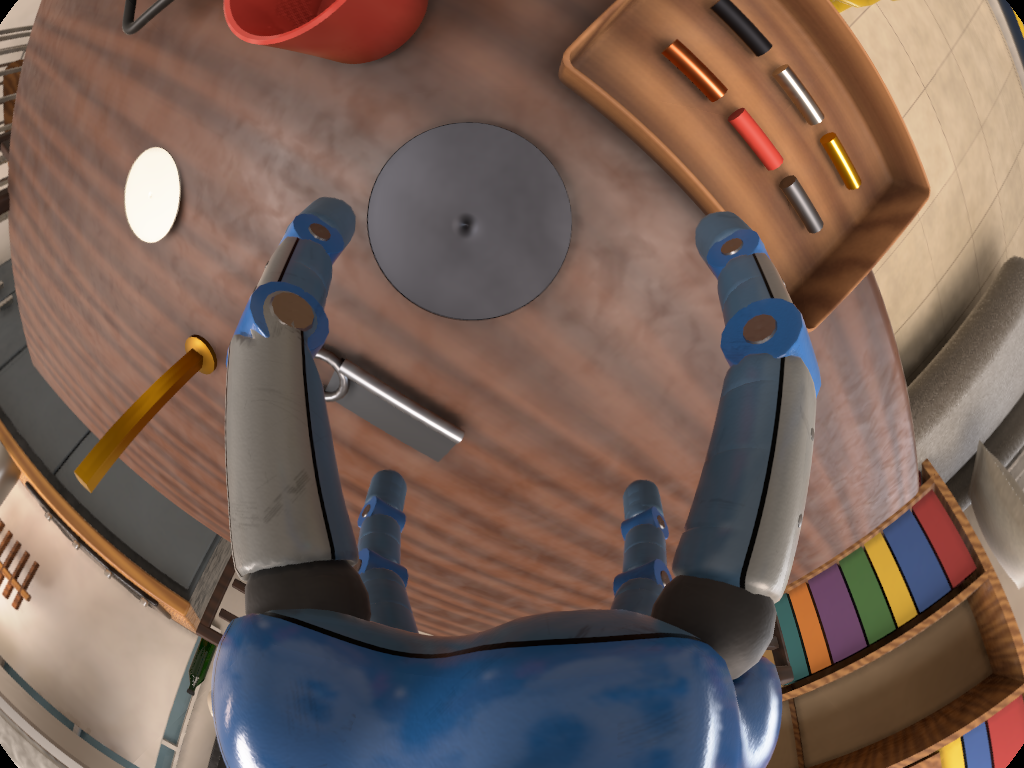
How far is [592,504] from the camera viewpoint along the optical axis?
14.40 inches

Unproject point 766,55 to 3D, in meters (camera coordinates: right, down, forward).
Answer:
(0.155, -0.200, 0.128)

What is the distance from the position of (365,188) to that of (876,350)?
0.448 metres

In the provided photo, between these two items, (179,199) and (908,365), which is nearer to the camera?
(179,199)

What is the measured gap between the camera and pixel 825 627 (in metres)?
0.913

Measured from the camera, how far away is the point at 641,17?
131 millimetres

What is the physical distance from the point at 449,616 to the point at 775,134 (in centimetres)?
77.9

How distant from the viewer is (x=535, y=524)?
0.391 metres

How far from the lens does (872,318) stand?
221 mm

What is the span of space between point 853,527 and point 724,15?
69.8 centimetres

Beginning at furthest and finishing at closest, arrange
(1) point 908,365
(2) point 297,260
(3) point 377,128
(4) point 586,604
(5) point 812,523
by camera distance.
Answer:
(1) point 908,365
(4) point 586,604
(5) point 812,523
(3) point 377,128
(2) point 297,260

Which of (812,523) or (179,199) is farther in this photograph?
(812,523)

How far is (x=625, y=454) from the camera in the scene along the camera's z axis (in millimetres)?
322

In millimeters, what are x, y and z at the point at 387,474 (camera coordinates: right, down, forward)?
(-59, 43, 169)

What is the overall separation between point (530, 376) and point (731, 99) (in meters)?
0.238

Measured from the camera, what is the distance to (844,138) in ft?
0.477

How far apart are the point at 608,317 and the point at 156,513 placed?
159.0cm

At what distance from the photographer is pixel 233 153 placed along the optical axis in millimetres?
183

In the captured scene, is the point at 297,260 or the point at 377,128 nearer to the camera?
the point at 297,260

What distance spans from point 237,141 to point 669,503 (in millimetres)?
503

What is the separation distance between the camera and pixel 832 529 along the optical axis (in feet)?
1.341

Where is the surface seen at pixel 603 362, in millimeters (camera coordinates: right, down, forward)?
(67, -16, 269)

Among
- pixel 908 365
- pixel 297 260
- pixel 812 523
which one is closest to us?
pixel 297 260
